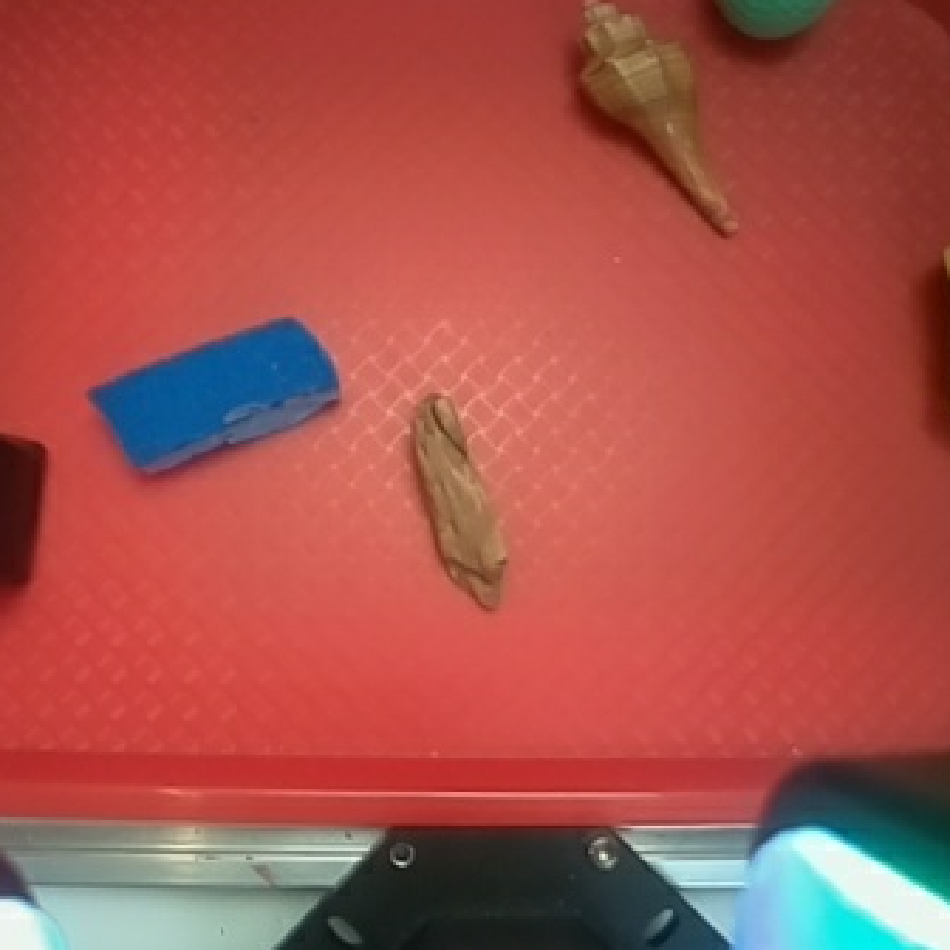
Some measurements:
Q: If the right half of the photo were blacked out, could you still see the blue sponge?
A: yes
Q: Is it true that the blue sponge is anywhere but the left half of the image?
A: no
